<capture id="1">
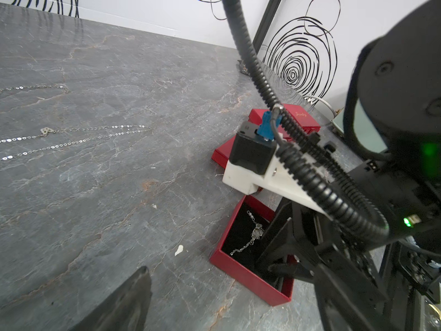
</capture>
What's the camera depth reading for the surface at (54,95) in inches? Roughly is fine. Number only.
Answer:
10
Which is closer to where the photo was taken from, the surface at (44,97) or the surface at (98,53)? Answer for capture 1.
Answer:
surface at (44,97)
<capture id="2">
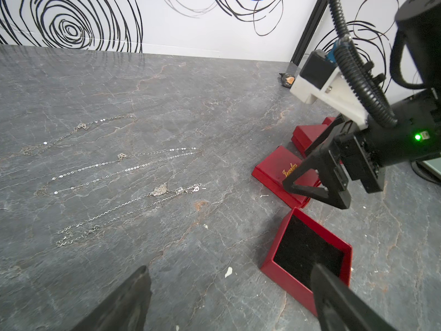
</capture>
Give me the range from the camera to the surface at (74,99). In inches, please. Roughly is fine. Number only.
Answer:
13
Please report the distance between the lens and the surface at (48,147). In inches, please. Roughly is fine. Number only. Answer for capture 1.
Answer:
9
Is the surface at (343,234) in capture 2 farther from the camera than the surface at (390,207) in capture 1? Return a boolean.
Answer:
true
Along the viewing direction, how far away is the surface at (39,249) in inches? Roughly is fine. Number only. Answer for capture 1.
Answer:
6
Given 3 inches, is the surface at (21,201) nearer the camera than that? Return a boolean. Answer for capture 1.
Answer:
false
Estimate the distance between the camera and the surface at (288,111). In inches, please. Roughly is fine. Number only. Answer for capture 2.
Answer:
19
